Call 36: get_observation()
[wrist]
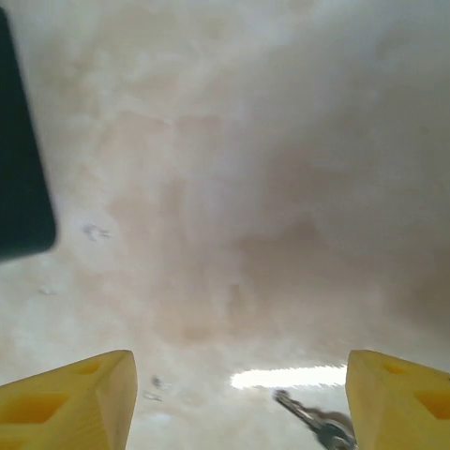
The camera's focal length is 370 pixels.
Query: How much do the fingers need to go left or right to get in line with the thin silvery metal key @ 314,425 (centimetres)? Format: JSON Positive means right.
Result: {"right_cm": 2.5}
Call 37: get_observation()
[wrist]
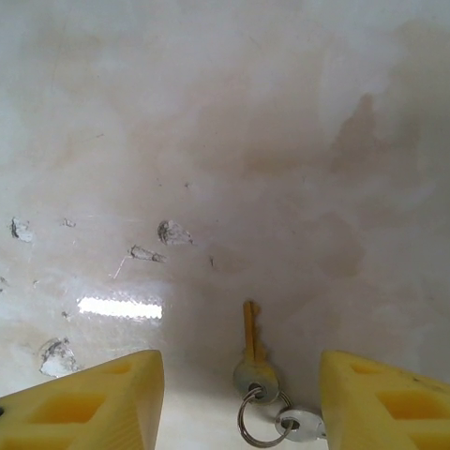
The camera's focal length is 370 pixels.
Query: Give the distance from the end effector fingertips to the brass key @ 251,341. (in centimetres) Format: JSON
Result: {"estimate_cm": 1.1}
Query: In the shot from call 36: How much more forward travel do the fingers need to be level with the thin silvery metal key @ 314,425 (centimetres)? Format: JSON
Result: {"estimate_cm": 1.5}
